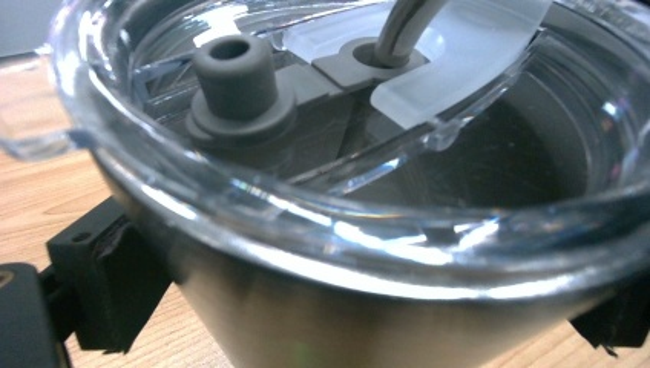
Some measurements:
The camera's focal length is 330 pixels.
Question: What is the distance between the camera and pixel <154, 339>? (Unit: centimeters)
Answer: 16.9 cm, roughly.

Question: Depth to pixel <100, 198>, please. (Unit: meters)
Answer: Its depth is about 0.224 m.

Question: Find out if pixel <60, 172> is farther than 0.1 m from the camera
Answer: Yes

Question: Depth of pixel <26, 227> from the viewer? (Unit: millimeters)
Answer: Roughly 208 mm.

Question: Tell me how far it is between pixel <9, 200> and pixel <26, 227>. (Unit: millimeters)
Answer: 31 mm or so.

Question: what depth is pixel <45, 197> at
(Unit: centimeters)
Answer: Roughly 22.3 cm.

